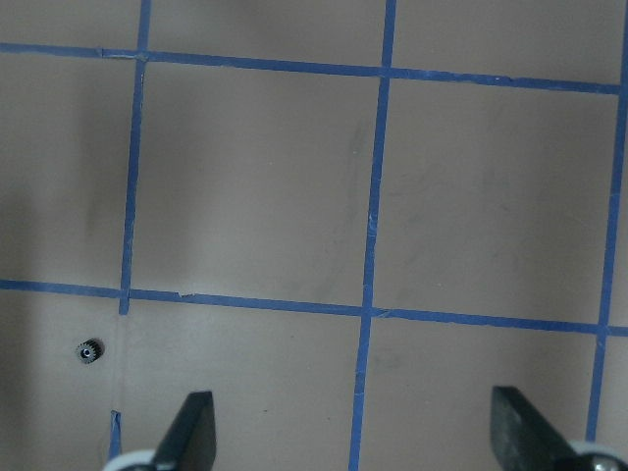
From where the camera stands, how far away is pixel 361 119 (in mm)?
455

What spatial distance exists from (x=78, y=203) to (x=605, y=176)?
531mm

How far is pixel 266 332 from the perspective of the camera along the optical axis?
0.47 m

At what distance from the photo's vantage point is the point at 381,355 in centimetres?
46.5

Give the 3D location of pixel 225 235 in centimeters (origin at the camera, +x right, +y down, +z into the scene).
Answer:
(-9.2, 0.0, 46.2)

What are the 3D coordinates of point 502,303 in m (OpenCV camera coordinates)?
(0.189, 0.069, 0.461)

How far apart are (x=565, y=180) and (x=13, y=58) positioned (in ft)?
1.86

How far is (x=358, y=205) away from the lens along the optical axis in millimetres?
459

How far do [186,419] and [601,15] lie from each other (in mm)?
525

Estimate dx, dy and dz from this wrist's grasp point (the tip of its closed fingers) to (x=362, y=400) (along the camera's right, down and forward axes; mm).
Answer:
(36, 112, 307)

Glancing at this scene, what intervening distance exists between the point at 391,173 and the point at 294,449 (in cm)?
30.0

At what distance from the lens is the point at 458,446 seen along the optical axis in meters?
0.47

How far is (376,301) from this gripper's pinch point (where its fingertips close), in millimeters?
307

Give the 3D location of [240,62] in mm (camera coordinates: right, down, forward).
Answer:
(-75, -172, 454)

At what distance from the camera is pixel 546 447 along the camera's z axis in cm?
11.0

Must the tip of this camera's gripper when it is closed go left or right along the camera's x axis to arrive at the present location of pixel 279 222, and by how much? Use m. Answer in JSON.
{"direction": "left", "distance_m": 0.049}

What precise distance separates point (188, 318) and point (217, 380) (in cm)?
7.0

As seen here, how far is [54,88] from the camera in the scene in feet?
1.50

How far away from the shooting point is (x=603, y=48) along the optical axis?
17.65 inches

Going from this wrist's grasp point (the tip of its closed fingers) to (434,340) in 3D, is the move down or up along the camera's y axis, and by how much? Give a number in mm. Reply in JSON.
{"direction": "down", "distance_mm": 48}

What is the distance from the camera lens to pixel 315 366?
0.47 m

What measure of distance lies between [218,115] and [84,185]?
153 millimetres
